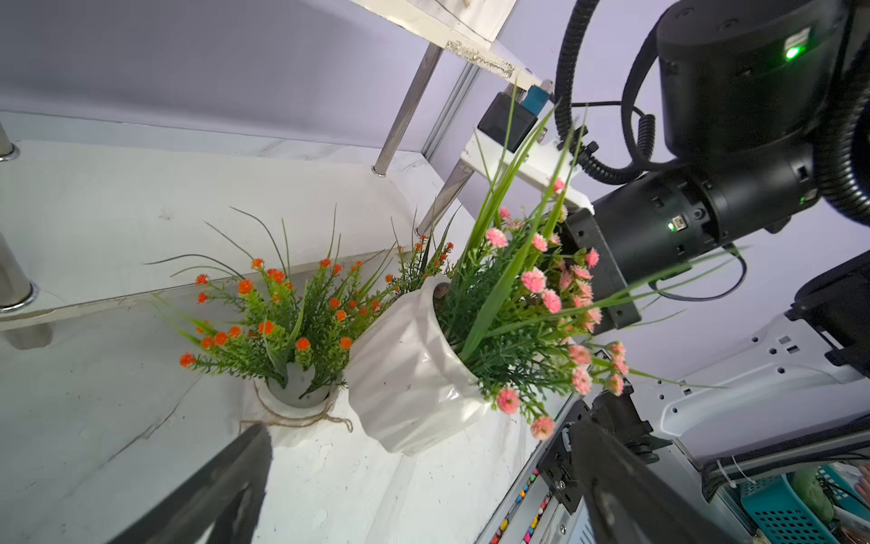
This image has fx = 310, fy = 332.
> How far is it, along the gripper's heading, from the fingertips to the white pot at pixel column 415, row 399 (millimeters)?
around 62 mm
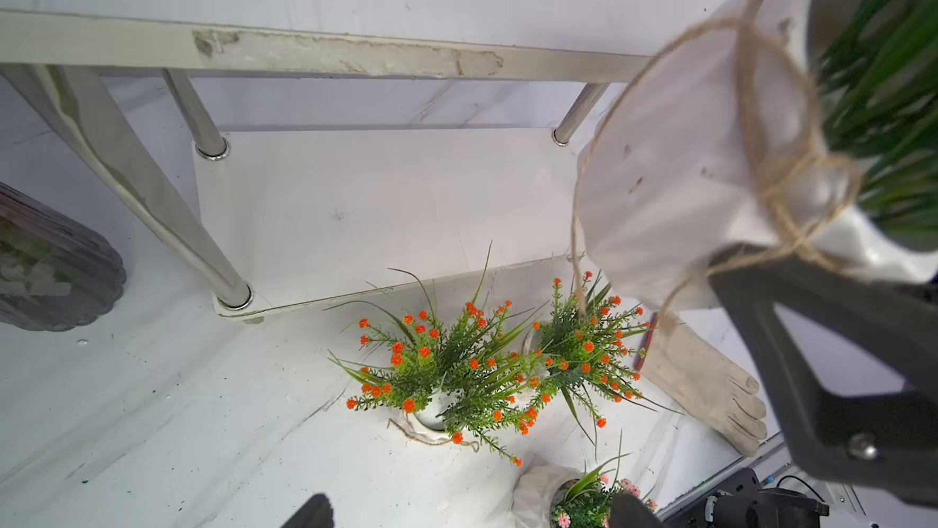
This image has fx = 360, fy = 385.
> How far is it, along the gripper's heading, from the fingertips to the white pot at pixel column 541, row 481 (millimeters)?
around 218 mm
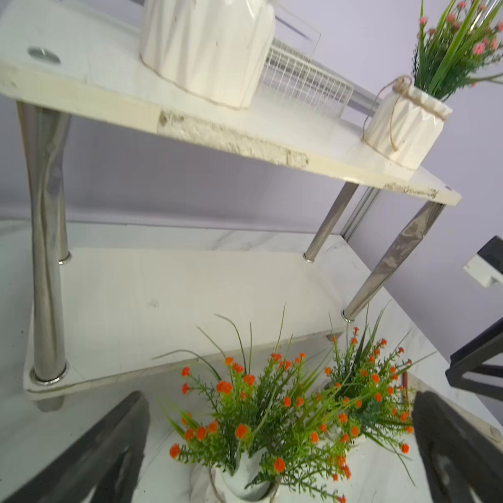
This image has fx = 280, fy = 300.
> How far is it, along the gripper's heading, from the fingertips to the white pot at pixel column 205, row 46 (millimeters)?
around 162 mm
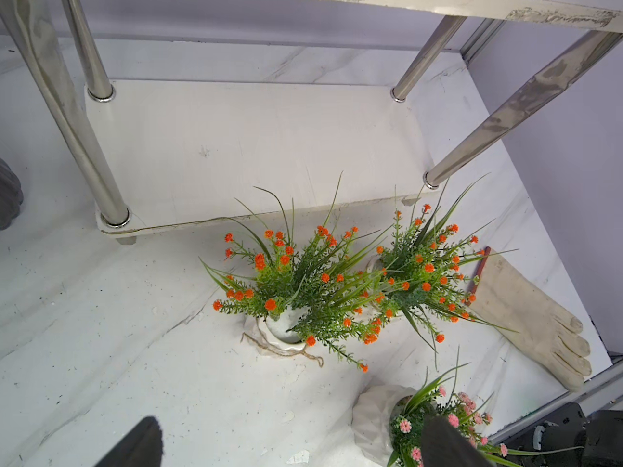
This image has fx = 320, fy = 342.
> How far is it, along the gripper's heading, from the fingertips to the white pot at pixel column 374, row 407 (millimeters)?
around 209 mm
